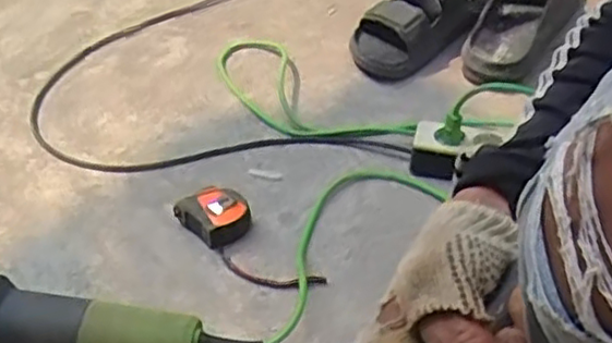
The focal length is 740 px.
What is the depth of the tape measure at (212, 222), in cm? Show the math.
Endpoints: (185, 228), (247, 200)
Actual size ≈ 7.3 cm
Size in the image = √((247 − 185)² + (228 − 200)²) = 68 px
Distance from the camera = focal length × actual size / size in the image = 740 × 7.3 / 68 = 79.4 cm
